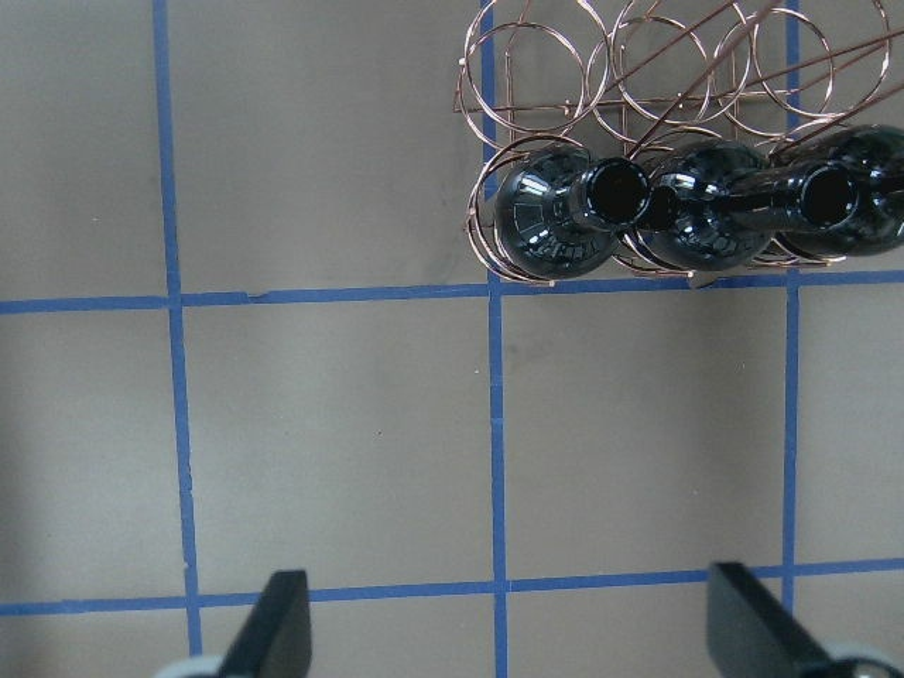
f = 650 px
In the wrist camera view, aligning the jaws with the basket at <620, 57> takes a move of 113 millimeters to the right and 241 millimeters up.
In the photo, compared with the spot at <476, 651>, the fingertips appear higher.
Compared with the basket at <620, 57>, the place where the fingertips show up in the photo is lower.
